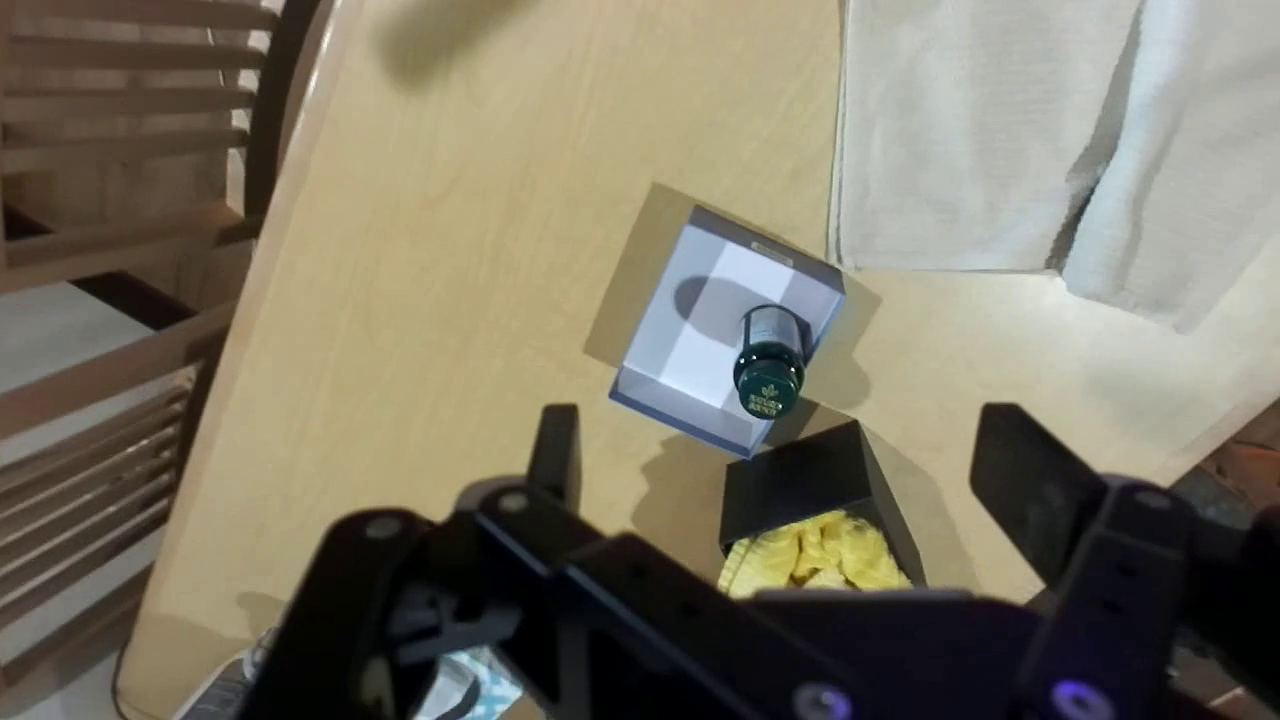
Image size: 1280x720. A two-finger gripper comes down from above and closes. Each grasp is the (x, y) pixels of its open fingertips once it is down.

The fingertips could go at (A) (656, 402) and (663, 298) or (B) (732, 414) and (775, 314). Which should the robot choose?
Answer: B

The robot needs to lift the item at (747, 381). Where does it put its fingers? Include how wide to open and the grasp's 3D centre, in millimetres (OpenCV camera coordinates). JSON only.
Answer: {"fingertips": [[738, 325], [814, 402]], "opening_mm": 79, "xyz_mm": [92, 2, 513]}

